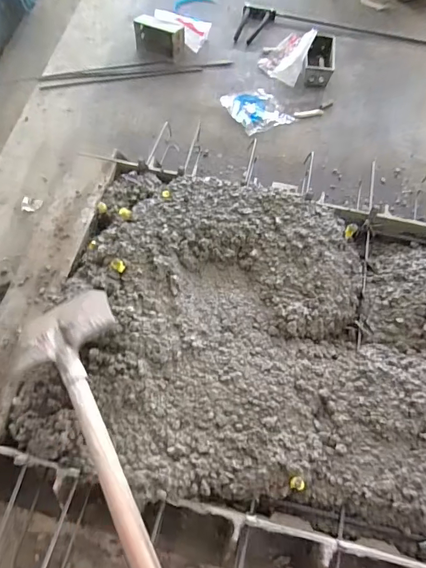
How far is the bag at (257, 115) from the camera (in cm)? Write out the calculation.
Edge pixels: (220, 98), (295, 120)
Actual span ≈ 31.7 cm
Span in pixels = √((295 − 220)² + (120 − 98)²) = 78 px
Focal length ≈ 380 px
Distance from the camera = focal length × actual span / span in pixels = 380 × 31.7 / 78 = 154.4 cm
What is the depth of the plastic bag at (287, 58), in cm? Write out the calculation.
Edge pixels: (313, 29), (286, 85)
Actual span ≈ 26.8 cm
Span in pixels = √((313 − 286)² + (85 − 29)²) = 62 px
Distance from the camera = focal length × actual span / span in pixels = 380 × 26.8 / 62 = 164.3 cm
